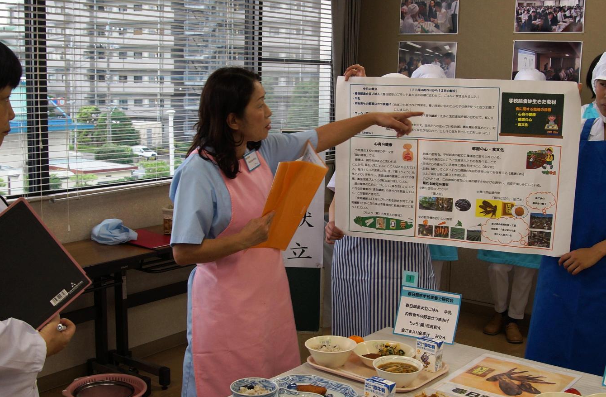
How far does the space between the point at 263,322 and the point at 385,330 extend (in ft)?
1.33

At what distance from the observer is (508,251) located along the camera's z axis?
2370 millimetres

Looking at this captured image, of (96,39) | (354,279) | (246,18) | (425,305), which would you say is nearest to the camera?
(425,305)

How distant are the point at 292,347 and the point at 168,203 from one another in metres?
2.12

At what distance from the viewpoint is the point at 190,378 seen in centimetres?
222

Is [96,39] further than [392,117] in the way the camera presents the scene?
Yes

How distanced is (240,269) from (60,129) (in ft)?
6.23

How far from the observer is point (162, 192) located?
4.23 meters

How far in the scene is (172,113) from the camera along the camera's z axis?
4183 mm

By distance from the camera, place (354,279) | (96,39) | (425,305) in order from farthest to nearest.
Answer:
(96,39), (354,279), (425,305)

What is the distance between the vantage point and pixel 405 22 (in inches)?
210

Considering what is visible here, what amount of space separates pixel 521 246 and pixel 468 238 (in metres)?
0.18

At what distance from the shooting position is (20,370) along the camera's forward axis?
4.58 feet

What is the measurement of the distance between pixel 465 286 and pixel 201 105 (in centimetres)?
349

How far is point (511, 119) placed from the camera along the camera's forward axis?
2.31 m

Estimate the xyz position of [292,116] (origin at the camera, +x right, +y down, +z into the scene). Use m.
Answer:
(-0.08, -0.62, 5.17)

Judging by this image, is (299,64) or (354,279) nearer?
(354,279)

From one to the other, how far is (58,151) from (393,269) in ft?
6.49

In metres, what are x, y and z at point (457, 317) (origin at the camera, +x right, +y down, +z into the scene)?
(0.47, 0.36, 2.11)

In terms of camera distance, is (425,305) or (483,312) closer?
(425,305)

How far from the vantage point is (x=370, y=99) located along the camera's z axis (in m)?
2.50

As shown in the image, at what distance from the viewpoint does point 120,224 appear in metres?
3.74

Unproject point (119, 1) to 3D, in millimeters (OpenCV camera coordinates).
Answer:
(-1016, -1092, 3805)
